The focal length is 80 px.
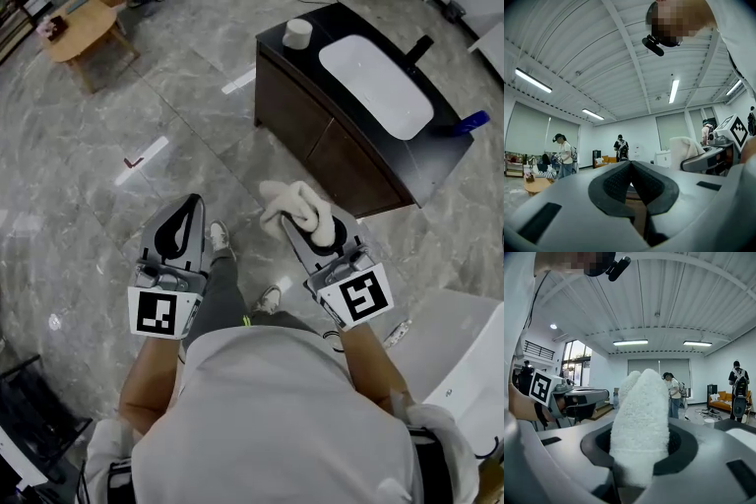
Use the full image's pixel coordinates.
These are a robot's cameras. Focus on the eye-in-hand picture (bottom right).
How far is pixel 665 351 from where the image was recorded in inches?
160.09

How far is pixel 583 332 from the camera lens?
253.1 centimetres

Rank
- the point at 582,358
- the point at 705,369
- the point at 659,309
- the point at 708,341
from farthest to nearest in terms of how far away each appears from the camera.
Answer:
the point at 582,358 → the point at 705,369 → the point at 708,341 → the point at 659,309

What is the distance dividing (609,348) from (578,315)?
228.7cm

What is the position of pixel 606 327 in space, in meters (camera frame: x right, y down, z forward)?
(-0.803, -1.639, 2.329)

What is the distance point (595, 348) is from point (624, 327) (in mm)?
1886

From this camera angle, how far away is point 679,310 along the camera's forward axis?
1424mm

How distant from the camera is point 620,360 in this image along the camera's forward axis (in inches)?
183.49

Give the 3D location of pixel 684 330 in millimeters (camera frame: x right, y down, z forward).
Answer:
(1735, -1565, 2035)

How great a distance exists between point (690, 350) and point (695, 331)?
2.01 metres

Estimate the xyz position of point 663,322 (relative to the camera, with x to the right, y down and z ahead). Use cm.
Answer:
(97.6, -166.5, 196.5)

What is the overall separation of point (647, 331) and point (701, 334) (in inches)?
74.35

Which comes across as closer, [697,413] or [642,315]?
[642,315]

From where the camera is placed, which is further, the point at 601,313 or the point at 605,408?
the point at 605,408

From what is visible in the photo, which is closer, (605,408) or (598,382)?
(605,408)

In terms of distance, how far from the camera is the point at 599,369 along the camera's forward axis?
4885 millimetres

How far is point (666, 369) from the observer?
4.25 m

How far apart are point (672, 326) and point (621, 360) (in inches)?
126.41

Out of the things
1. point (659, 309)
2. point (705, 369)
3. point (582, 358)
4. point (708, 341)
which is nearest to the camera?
point (659, 309)

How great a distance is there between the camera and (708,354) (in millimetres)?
3098

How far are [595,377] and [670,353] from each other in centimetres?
464.4

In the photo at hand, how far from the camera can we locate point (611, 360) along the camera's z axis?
15.651ft

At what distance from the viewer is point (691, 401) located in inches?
141.79
